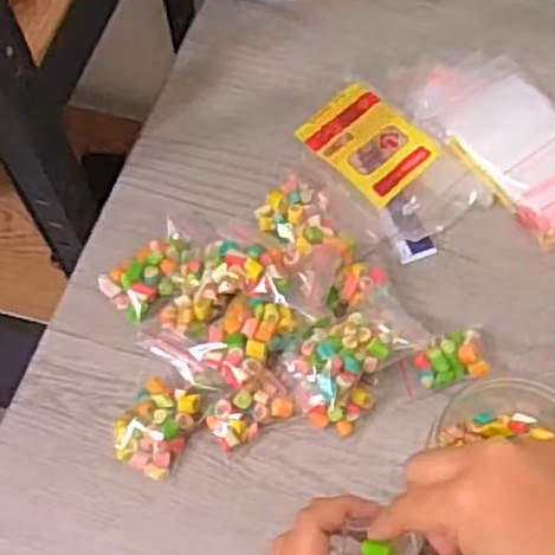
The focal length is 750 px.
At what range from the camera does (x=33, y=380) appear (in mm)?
524

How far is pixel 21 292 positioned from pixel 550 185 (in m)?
0.608

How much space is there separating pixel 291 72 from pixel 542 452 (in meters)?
0.471

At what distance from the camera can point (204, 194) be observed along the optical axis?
0.605 metres

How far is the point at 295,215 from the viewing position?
0.570 m

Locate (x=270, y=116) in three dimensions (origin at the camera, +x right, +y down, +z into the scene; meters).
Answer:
(-0.004, -0.129, 0.644)

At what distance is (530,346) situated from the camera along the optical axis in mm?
531

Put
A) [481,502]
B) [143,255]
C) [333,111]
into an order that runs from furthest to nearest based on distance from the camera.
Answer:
[333,111] → [143,255] → [481,502]

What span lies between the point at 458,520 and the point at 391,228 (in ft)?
1.149

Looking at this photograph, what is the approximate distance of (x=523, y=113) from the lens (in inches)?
24.53

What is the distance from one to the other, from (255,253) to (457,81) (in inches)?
10.31

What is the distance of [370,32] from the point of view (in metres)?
0.691

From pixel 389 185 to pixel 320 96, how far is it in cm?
11.3

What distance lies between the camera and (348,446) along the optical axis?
19.39 inches

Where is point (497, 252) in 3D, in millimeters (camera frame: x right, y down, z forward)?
(168, -18, 571)

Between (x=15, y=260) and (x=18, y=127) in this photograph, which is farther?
(x=15, y=260)

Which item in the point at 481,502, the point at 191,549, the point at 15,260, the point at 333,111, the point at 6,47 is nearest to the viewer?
the point at 481,502

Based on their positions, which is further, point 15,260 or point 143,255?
point 15,260

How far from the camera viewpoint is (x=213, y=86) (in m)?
0.665

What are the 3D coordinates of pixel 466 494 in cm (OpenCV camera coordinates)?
(6.6, 7.6, 25.1)

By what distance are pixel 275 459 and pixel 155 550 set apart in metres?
0.096

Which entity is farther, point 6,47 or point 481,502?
point 6,47

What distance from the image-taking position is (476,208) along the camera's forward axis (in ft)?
1.914
